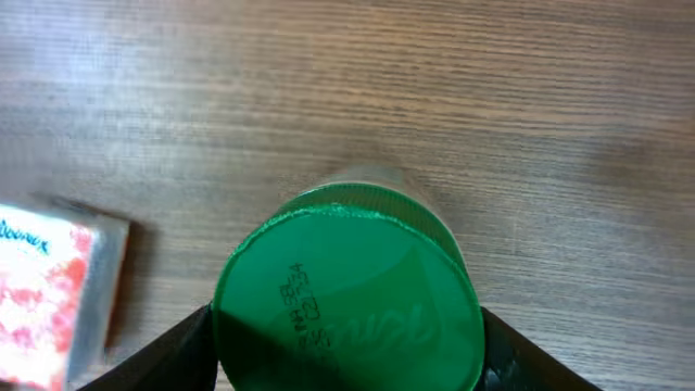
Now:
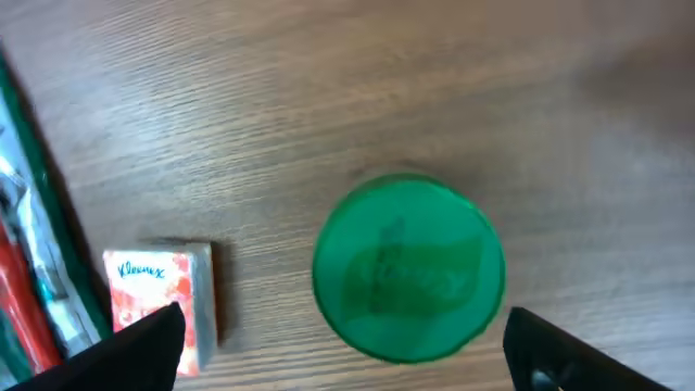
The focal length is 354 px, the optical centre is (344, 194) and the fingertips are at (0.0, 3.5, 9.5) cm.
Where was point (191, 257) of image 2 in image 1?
[97, 236]
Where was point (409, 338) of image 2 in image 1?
out of view
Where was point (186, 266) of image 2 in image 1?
[86, 245]
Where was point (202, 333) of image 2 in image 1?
[84, 335]
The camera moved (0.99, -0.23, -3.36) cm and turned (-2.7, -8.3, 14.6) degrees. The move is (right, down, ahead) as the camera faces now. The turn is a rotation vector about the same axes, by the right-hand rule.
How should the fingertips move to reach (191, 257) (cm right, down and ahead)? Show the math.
Match in image 1: (97, 236)
Lens distortion: small
Corrected for the turn = (97, 236) rotated by (2.7, 8.3, -14.6) degrees = (182, 266)
Parallax in x = 182 - 191 = -9 px, too small to triangulate
Depth by eye ≈ 19.2 cm
Right of the camera = (x - centre x) * depth / focal length = (191 - 344) * 19.2 / 354 = -8.3 cm
Down from the camera = (y - centre y) * depth / focal length = (257 - 194) * 19.2 / 354 = 3.4 cm
Offset = (right, down, depth) - fingertips = (-8.3, 3.4, 19.2) - (0.0, 3.5, 9.5) = (-8.3, -0.1, 9.7) cm
Between the fingers? no
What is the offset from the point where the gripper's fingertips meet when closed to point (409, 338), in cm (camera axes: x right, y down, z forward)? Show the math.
Match in image 1: out of view, so can't triangulate
Depth by eye ≈ 12.0 cm
Right of the camera = (x - centre x) * depth / focal length = (409 - 344) * 12.0 / 354 = 2.2 cm
Down from the camera = (y - centre y) * depth / focal length = (338 - 194) * 12.0 / 354 = 4.9 cm
Offset = (right, down, depth) - fingertips = (2.2, 4.9, 12.0) - (0.0, 3.5, 9.5) = (2.2, 1.4, 2.5) cm
Between the fingers? no
